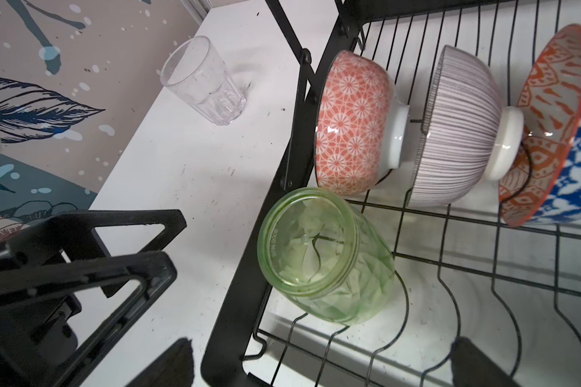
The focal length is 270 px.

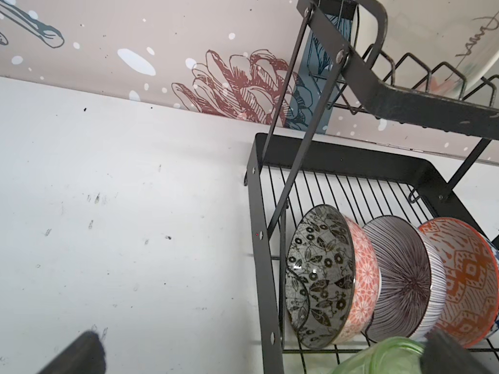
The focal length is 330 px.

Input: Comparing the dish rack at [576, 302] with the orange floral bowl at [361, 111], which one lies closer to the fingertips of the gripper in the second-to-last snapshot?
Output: the orange floral bowl
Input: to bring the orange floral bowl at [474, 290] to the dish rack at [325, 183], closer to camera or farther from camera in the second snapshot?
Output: farther
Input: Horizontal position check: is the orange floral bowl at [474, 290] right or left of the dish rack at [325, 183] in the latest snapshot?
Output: right
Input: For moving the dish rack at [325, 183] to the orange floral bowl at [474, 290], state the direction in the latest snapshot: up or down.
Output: down
